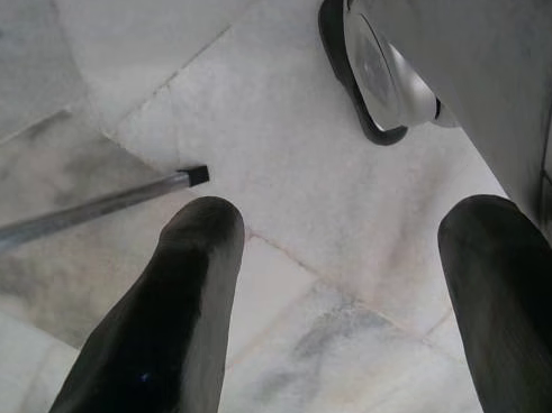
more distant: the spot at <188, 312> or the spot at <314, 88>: the spot at <314, 88>
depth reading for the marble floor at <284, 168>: 575 millimetres
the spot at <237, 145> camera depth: 571 millimetres
